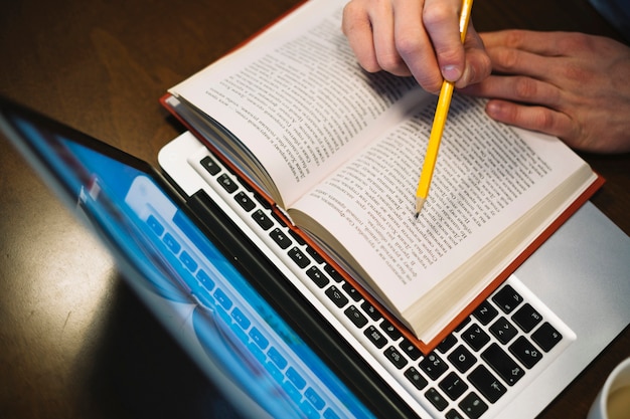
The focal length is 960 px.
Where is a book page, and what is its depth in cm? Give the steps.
Position in the image: (453, 203)
Edges: (328, 239), (562, 143)
Size in pixels = sqrt((562 - 328)^2 + (239 - 143)^2) = 253 px
True size: about 15.9 cm
Depth = focal length * true size / size in pixels = 960 * 15.9 / 253 = 60.3 cm
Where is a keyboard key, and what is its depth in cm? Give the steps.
Position in the image: (502, 364)
Edges: (487, 349), (519, 379)
Size in pixels = sqrt((519 - 487)^2 + (379 - 349)^2) = 44 px
True size: about 2.7 cm
Depth = focal length * true size / size in pixels = 960 * 2.7 / 44 = 58.9 cm
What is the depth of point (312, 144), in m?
0.609
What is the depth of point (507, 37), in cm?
67.0
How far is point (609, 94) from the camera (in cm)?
66.1
